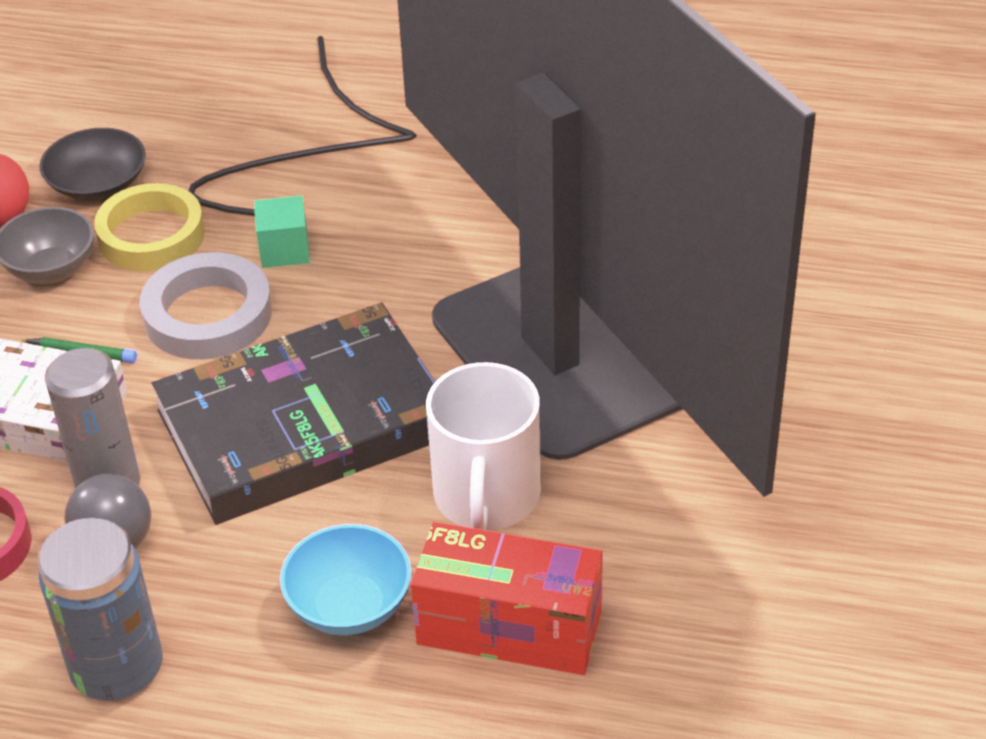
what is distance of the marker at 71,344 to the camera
approx. 5.3 feet
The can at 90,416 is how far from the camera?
approx. 4.7 feet
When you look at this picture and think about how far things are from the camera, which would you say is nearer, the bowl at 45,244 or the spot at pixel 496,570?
the spot at pixel 496,570
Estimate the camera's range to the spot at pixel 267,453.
approx. 4.9 feet
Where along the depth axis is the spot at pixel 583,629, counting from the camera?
approx. 4.4 feet
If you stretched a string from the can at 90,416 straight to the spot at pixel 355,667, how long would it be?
approx. 0.9 feet
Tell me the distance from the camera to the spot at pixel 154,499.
approx. 4.9 feet
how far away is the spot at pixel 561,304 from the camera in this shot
approx. 5.0 feet
